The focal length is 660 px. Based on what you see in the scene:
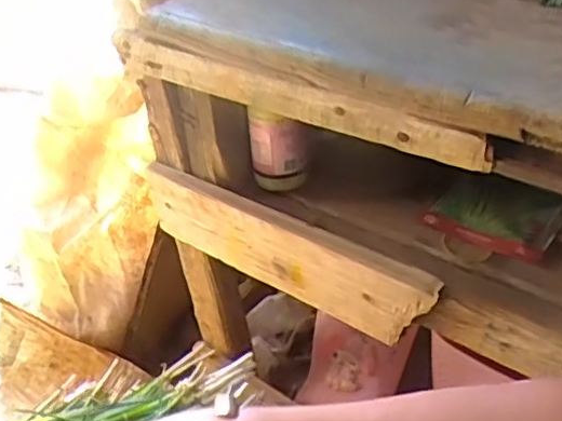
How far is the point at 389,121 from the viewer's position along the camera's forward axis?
18.20 inches

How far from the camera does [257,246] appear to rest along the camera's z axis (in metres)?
0.650

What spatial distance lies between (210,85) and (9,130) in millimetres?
773

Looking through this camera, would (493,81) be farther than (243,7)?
No

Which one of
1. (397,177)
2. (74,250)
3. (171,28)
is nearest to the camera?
(171,28)

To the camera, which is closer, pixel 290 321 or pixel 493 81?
pixel 493 81

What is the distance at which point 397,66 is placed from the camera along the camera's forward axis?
49.7 centimetres

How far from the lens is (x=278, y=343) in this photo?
101.9cm

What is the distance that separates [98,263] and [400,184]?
459mm

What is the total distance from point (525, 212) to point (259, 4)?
12.83 inches

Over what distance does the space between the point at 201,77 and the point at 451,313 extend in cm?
29.0

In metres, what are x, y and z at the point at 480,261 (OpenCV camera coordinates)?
(0.171, 0.044, 0.572)

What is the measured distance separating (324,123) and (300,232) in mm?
135

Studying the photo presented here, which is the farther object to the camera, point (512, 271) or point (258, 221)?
point (258, 221)

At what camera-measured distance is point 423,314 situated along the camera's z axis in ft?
1.813

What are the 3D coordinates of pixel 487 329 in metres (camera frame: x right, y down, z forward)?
(0.168, 0.097, 0.539)

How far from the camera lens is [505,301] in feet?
1.765

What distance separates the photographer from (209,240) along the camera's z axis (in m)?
0.707

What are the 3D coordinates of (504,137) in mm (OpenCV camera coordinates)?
(138, -45, 413)

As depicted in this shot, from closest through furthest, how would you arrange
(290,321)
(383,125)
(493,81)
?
(493,81)
(383,125)
(290,321)

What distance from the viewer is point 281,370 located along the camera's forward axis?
3.366 feet

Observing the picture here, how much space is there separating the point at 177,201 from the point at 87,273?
30.9 centimetres

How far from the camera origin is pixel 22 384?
1.054 metres
